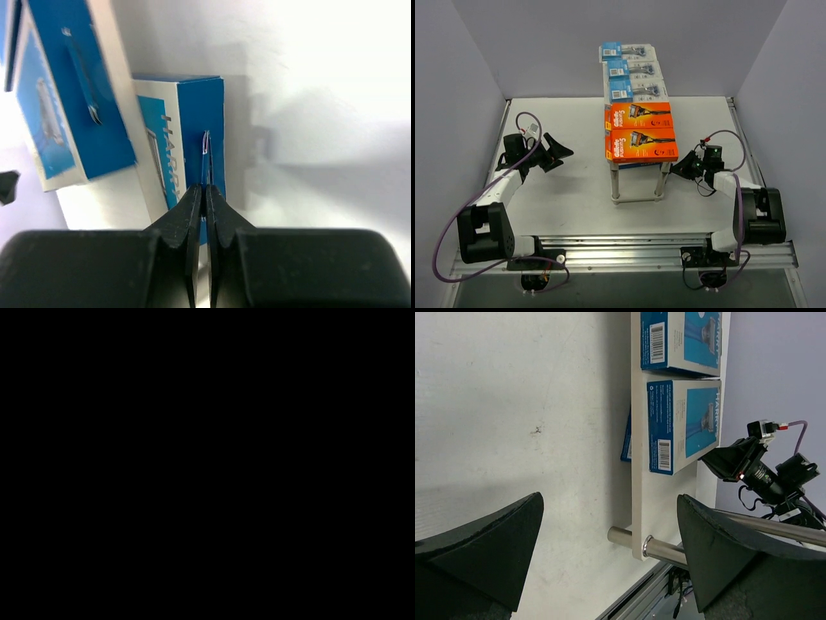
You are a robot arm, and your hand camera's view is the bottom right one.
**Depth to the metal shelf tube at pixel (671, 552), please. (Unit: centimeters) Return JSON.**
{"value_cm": 32.8}

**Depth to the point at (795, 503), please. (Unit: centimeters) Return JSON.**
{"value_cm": 50.3}

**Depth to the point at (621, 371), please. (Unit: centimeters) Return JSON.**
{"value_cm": 36.0}

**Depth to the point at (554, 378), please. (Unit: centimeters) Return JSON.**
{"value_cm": 27.0}

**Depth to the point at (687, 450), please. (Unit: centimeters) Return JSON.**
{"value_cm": 33.9}

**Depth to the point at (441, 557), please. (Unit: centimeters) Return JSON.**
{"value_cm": 6.4}

